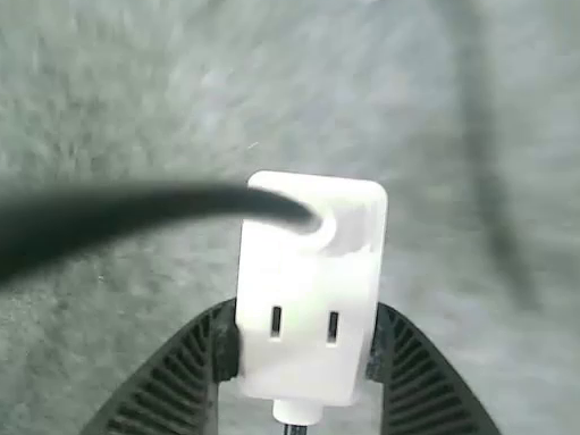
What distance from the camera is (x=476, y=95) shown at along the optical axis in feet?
0.606

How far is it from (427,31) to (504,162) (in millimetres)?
55

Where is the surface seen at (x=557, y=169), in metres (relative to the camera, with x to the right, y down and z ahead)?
(0.099, -0.018, 0.183)

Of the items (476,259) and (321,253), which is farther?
(476,259)

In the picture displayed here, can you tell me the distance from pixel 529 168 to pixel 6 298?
213mm

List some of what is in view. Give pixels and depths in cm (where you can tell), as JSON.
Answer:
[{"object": "outlet block", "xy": [311, 294], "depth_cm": 11.7}, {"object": "black cable", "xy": [91, 220]}]

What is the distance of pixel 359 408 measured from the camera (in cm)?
20.4

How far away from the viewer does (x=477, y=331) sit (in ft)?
0.637

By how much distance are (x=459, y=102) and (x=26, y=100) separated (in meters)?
0.164

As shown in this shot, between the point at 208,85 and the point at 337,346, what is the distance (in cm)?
12.0

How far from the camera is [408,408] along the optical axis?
92 millimetres

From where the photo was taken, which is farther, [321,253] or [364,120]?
[364,120]

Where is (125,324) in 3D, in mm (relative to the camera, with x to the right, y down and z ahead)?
(-66, 43, 212)

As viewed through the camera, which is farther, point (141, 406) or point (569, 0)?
point (569, 0)

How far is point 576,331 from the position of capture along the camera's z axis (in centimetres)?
18.9

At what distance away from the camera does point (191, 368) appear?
102mm

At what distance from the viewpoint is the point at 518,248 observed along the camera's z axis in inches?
7.42

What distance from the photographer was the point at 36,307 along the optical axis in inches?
8.52
